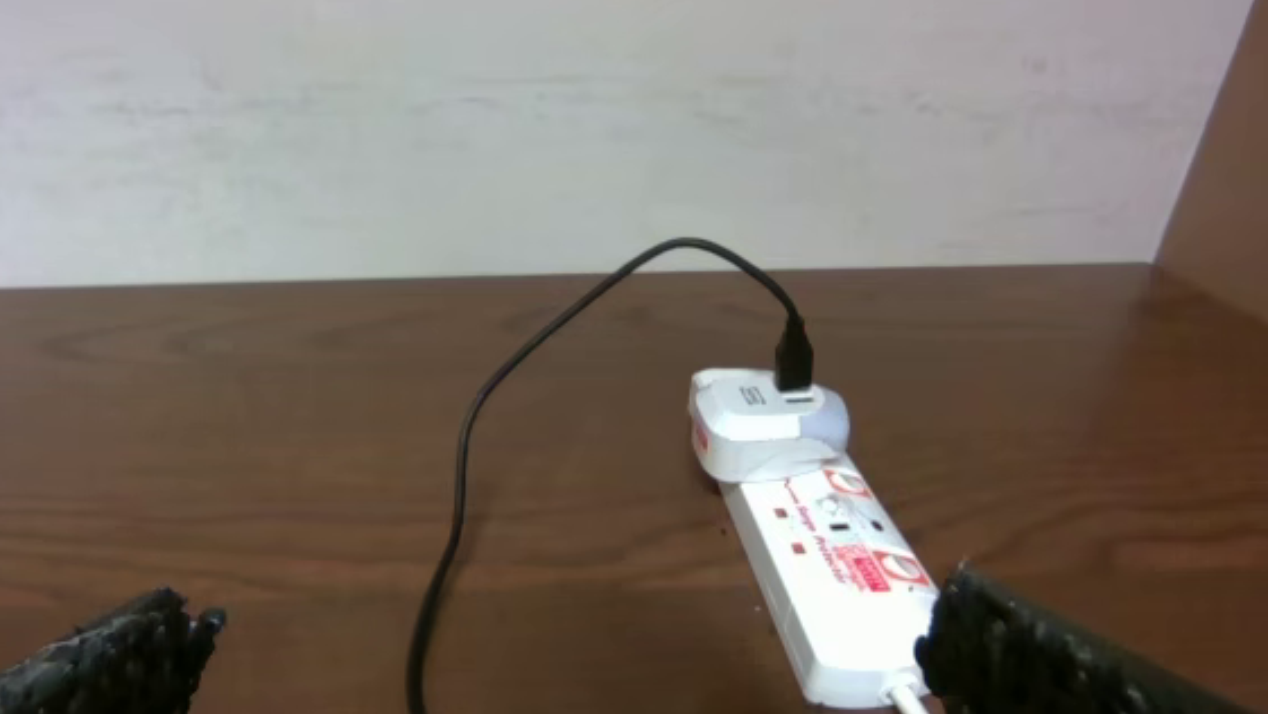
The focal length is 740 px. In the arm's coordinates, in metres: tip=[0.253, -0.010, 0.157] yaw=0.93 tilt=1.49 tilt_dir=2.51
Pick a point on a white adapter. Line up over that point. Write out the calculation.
White adapter: at (767, 419)
Spot straight below the gripper: below the image
Offset right in the image ≈ 0.099 m
Offset up in the image ≈ 0.224 m
Image right, in the arm's axes = (cos(yaw), sin(yaw)) = (cos(0.93), sin(0.93)) = (0.598, 0.802)
Image up, in the arm's axes = (-sin(yaw), cos(yaw)) = (-0.802, 0.598)
Move = offset right × image right + offset up × image up = 0.099 × (0.598, 0.802) + 0.224 × (-0.802, 0.598) = (-0.120, 0.213) m
Target = tip + move = (0.253, -0.010) + (-0.120, 0.213) = (0.133, 0.203) m
Length of the move = √((-0.120)² + 0.213²) = 0.244 m
Already lined up (within 0.02 m)? 0.244 ≥ 0.02, so no
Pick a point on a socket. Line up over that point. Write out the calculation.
Socket: at (832, 575)
Spot straight below the gripper: below the image
Offset right in the image ≈ 0.113 m
Offset up in the image ≈ 0.156 m
Image right, in the arm's axes = (cos(yaw), sin(yaw)) = (cos(0.93), sin(0.93)) = (0.598, 0.802)
Image up, in the arm's axes = (-sin(yaw), cos(yaw)) = (-0.802, 0.598)
Move = offset right × image right + offset up × image up = 0.113 × (0.598, 0.802) + 0.156 × (-0.802, 0.598) = (-0.058, 0.184) m
Target = tip + move = (0.253, -0.010) + (-0.058, 0.184) = (0.195, 0.174) m
Length of the move = √((-0.058)² + 0.184²) = 0.193 m
Already lined up (within 0.02 m)? 0.193 ≥ 0.02, so no
